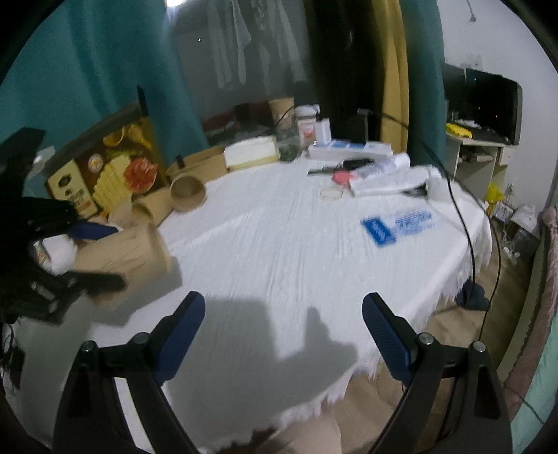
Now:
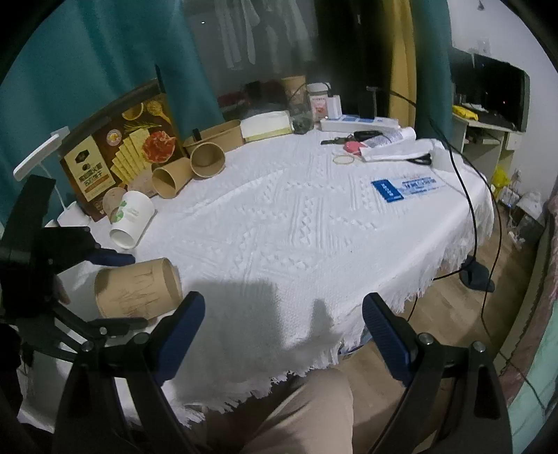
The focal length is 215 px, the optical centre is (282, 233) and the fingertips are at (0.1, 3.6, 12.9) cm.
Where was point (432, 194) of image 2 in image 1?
[427, 234]
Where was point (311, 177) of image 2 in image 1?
[295, 215]
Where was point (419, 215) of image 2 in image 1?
[412, 262]
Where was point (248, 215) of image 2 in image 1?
[225, 262]
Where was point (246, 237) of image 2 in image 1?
[221, 290]
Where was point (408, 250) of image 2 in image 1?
[399, 307]
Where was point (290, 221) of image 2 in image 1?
[269, 272]
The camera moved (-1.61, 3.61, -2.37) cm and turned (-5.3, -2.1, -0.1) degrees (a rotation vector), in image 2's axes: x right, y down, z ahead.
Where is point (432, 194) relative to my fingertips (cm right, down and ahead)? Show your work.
In image 1: (427, 234)
Lens distortion: too large to triangulate
Depth ≈ 25.1 cm
Right of the camera ≈ 21.7 cm
Down from the camera ≈ -5.7 cm
From the fingertips = (right, down, depth) − fingertips = (21.7, -5.7, 25.1) − (0.1, 3.6, 12.9) = (21.6, -9.3, 12.2) cm
Is that point where the fingertips would close? no
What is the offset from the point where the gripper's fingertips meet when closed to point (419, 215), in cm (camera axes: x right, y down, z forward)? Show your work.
In image 1: (412, 262)
Lens distortion: too large to triangulate
Depth ≈ 23.1 cm
Right of the camera ≈ 17.3 cm
Down from the camera ≈ -2.3 cm
From the fingertips = (right, down, depth) − fingertips = (17.3, -2.3, 23.1) − (0.1, 3.6, 12.9) = (17.2, -5.9, 10.2) cm
Is that point where the fingertips would close? no
